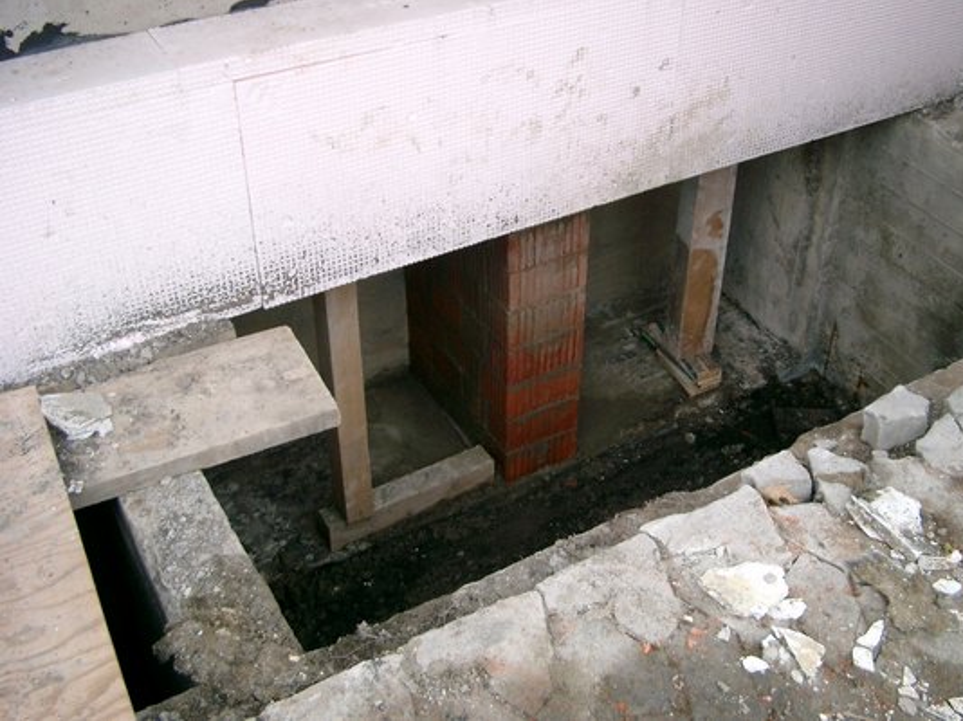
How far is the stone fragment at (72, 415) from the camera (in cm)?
236.8
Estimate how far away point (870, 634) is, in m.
1.95
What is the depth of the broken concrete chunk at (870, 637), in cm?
195.6
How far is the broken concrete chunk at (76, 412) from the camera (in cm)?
236.8
